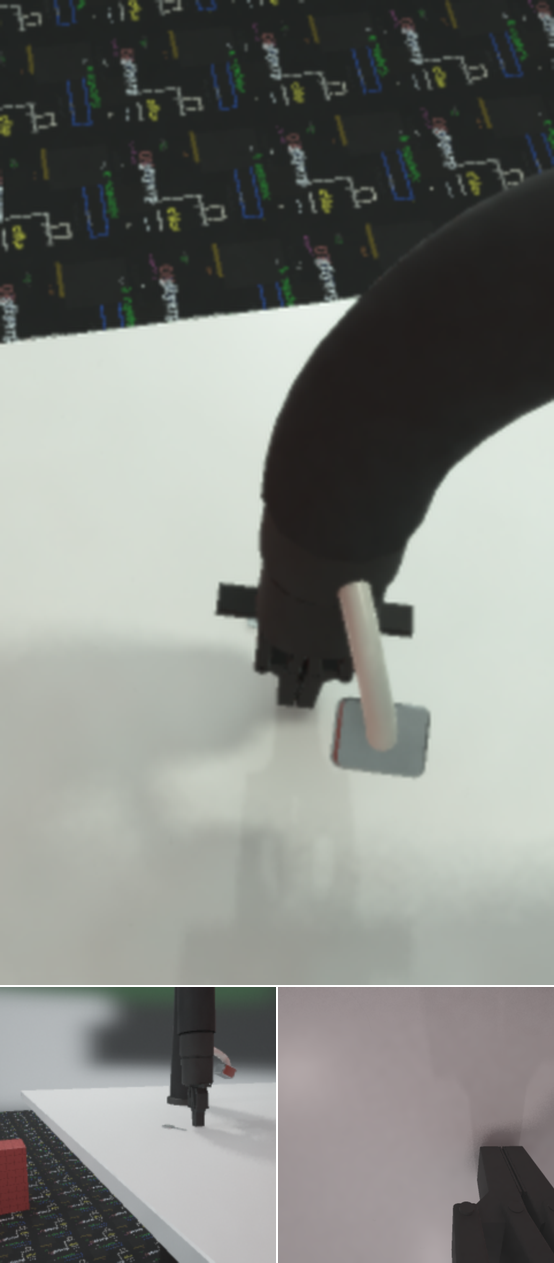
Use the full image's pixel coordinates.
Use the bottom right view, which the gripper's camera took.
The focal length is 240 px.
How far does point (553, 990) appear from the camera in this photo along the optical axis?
0.088 meters

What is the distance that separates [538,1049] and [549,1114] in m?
0.030

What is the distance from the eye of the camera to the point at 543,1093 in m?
0.104

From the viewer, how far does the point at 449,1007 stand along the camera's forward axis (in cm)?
9.0

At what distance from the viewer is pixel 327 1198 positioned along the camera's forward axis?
124mm

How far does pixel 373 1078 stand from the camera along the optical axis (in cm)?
10.0

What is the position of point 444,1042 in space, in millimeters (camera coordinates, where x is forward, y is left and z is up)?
(95, -11, 32)

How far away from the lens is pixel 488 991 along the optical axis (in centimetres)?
8.8

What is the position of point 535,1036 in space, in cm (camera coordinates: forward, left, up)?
(9.4, -4.7, 3.5)

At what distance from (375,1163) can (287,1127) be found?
0.041 metres

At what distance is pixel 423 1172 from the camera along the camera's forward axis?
11.9 cm

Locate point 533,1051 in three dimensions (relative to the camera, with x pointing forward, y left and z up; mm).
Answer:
(97, -48, 30)

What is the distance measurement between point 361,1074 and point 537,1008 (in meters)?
0.073

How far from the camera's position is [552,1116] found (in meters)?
0.108

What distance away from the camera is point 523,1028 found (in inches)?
3.66
